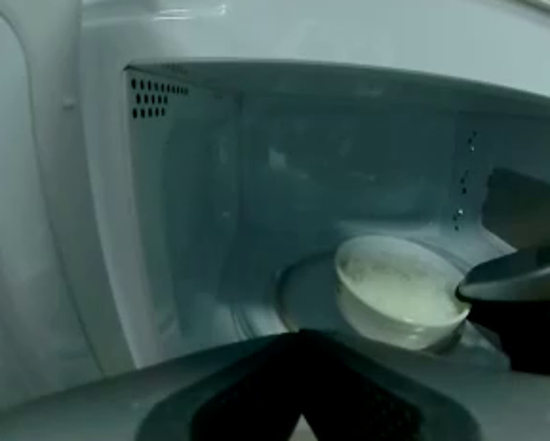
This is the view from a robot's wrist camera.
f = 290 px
* **depth reading for point [324, 286] (centimeters):** 27.6
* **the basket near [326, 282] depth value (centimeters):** no basket in this image
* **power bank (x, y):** not found
* **straight-line distance point [109, 16] to the turntable near [301, 284] (centimeters):** 25.3
